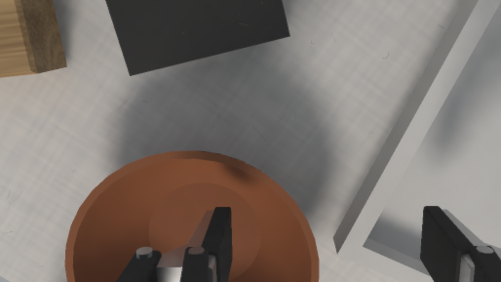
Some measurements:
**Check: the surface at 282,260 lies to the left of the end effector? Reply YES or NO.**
YES

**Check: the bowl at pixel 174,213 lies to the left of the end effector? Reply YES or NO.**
YES

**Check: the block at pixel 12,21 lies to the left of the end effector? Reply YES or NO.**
YES

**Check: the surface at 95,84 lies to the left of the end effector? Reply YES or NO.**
YES

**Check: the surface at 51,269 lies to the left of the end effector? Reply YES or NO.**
YES

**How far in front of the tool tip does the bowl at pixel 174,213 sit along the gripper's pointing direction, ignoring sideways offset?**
0.027 m

